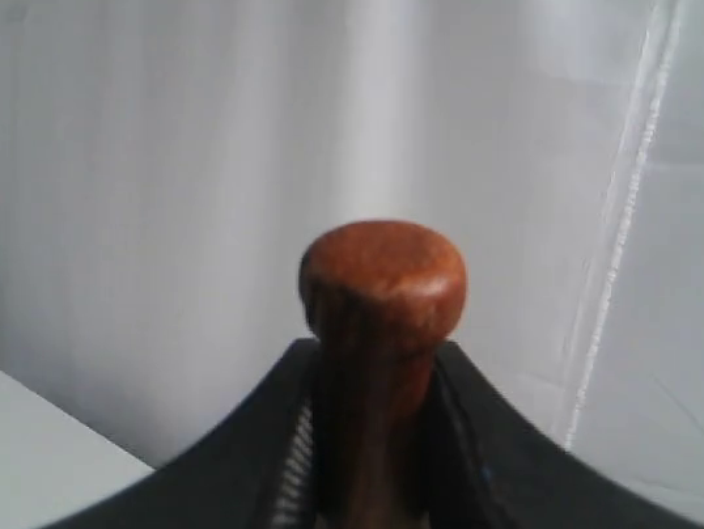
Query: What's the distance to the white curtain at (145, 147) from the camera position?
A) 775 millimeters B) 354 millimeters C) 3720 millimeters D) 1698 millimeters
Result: A)
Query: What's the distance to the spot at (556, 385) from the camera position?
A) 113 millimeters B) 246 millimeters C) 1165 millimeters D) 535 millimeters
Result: D)
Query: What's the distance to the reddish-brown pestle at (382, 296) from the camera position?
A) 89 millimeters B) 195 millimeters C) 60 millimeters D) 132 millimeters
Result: A)
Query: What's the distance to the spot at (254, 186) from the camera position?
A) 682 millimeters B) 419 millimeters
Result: A)
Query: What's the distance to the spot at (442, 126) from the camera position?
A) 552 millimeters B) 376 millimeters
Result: A)
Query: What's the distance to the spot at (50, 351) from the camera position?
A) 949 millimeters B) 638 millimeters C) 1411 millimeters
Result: A)
